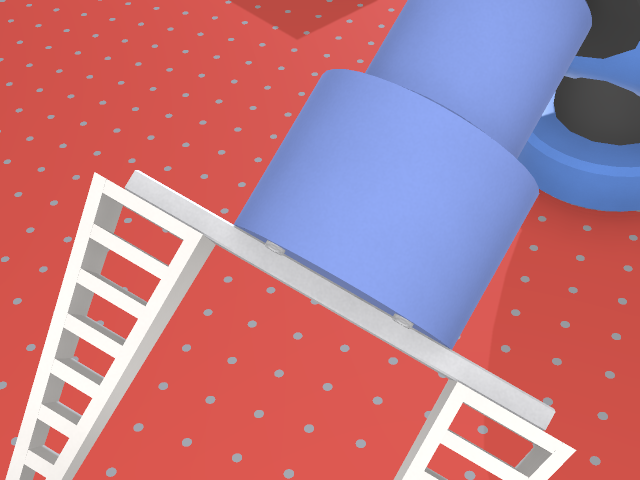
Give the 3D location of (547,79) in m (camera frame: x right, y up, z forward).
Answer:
(0.056, 0.039, 0.221)

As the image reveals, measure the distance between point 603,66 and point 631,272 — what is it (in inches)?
4.64

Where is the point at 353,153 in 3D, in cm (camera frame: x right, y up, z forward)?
(0.8, 2.0, 20.3)

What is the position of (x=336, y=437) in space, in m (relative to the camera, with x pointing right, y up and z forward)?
(0.008, -0.097, 0.440)

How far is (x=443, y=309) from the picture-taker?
20.6 centimetres

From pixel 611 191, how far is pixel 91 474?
0.334m

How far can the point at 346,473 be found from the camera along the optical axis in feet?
1.396

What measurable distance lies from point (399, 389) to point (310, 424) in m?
0.050

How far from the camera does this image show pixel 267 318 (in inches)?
19.62

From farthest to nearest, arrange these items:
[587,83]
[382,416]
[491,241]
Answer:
[587,83]
[382,416]
[491,241]

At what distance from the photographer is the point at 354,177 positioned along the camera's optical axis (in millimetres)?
201

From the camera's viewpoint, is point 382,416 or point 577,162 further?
point 577,162

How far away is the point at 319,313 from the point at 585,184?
0.180 metres

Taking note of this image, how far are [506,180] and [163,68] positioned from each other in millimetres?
519

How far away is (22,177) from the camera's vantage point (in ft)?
1.956

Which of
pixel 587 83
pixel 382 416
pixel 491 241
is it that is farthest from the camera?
pixel 587 83

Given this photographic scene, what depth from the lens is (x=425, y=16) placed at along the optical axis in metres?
0.219

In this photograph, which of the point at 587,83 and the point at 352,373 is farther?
the point at 587,83

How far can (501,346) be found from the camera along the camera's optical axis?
0.478 meters

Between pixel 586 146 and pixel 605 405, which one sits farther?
pixel 586 146

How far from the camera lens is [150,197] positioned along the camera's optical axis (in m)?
0.225

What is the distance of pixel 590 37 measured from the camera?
0.801 ft
